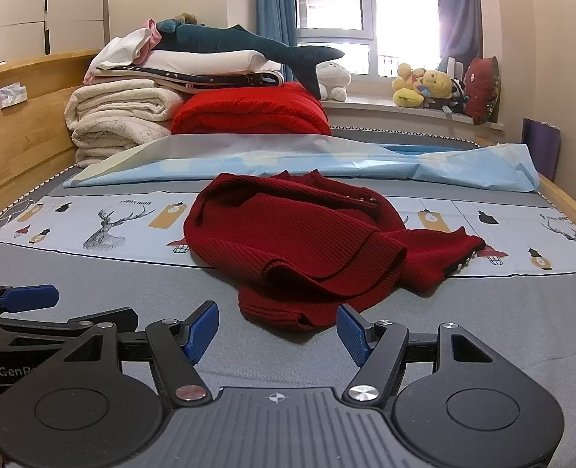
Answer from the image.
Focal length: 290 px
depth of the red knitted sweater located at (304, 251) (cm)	49
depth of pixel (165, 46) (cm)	102
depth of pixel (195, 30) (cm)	101
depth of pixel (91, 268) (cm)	49
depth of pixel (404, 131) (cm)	137
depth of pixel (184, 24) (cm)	101
